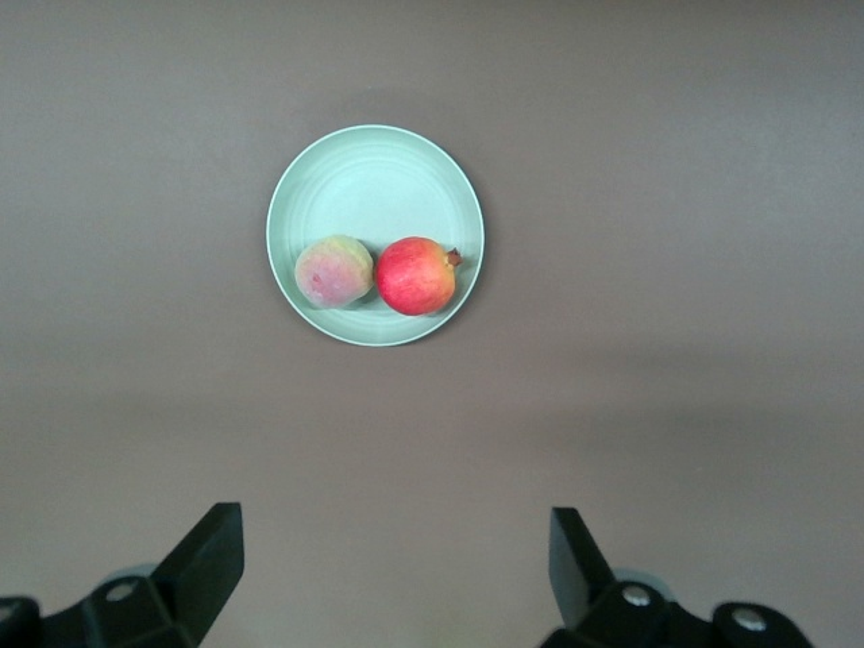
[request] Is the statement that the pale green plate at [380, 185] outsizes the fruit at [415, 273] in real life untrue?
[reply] no
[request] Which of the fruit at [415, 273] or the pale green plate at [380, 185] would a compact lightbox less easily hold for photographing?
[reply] the pale green plate
